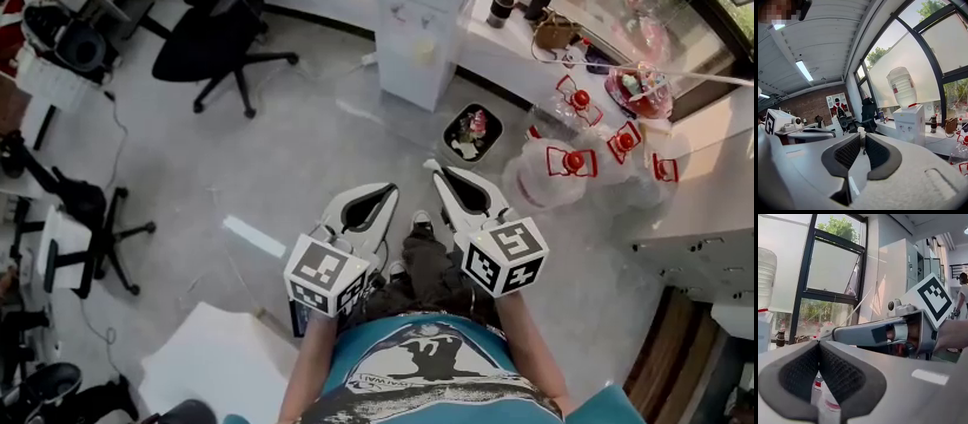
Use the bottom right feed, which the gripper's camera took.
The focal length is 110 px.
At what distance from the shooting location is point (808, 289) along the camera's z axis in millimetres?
1089

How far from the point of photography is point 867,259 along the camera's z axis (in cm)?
152.6

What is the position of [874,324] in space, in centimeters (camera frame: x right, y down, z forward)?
(1.5, 0.8, 15.2)

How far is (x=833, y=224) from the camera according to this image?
1144 millimetres

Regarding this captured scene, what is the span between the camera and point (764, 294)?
468 millimetres

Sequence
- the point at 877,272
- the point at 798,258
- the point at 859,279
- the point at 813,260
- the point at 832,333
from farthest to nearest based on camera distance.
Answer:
the point at 859,279 → the point at 877,272 → the point at 813,260 → the point at 798,258 → the point at 832,333

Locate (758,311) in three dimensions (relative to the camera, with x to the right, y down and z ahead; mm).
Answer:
(-655, -11, 461)

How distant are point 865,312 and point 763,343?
51.52 inches

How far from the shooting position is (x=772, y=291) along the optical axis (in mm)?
549

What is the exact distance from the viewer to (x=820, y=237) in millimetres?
1001

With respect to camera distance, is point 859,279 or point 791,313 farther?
point 859,279

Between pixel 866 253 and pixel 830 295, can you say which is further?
pixel 866 253

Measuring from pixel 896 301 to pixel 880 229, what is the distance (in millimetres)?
1726

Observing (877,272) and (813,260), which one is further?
(877,272)

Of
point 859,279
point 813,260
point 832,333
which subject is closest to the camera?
point 832,333

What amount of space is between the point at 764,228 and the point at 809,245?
63.6 centimetres

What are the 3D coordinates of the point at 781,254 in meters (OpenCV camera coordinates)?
(-0.895, -0.733, 0.800)

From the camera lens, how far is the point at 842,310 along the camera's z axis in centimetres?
173.9

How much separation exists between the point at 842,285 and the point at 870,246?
764 millimetres

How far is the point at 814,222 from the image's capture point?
87.8 cm

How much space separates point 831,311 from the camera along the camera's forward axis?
1611mm

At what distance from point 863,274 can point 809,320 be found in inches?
42.55

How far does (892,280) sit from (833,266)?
79.1cm
